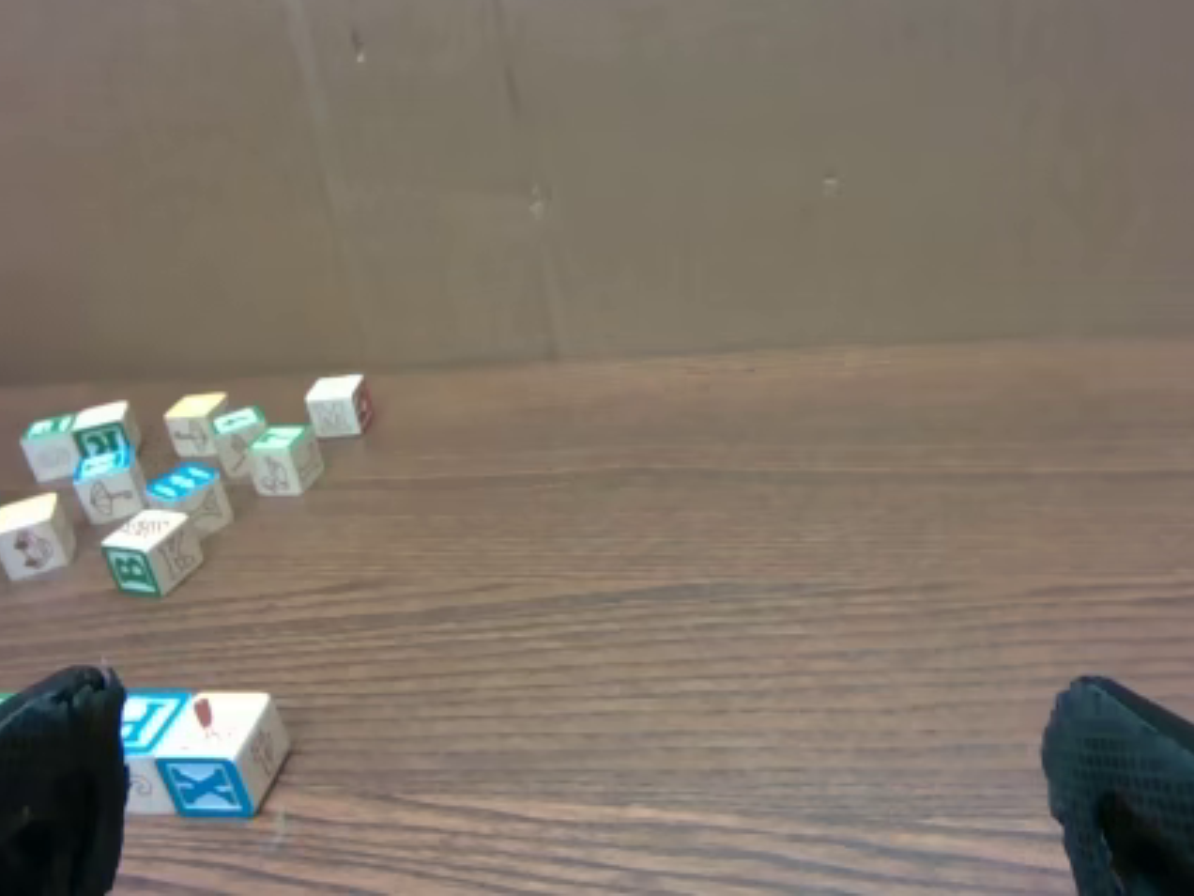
Width across the pale cube located at (221, 753), please. Answer in centimeters. No need to be exact.
4cm
Is the pale cube located at (221, 753) nearer to the camera than the cream lettered block located at (35, 533), or the other way round?
the pale cube
